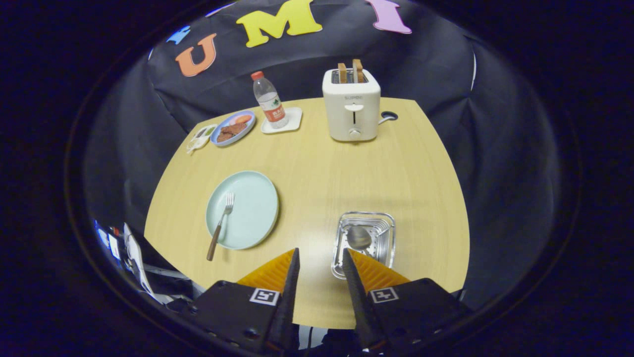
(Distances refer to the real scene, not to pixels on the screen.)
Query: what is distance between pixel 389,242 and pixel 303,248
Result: 155 mm
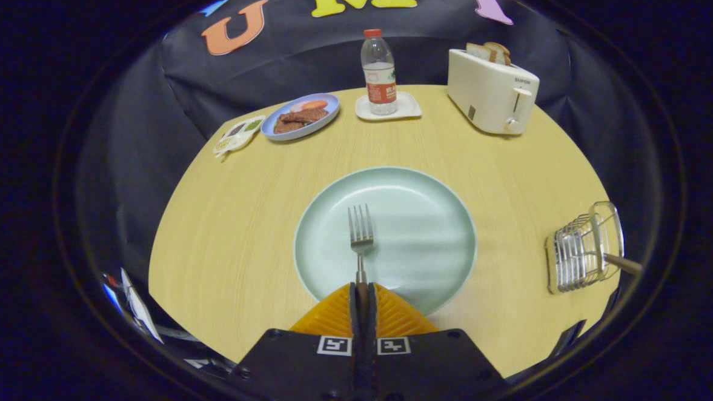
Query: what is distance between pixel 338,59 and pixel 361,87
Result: 156 mm
